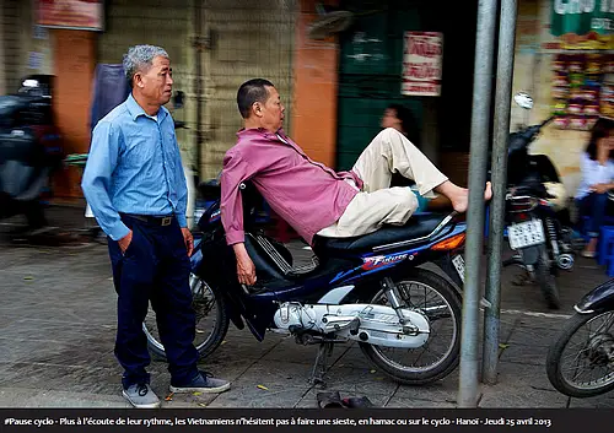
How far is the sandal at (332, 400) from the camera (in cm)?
448.2
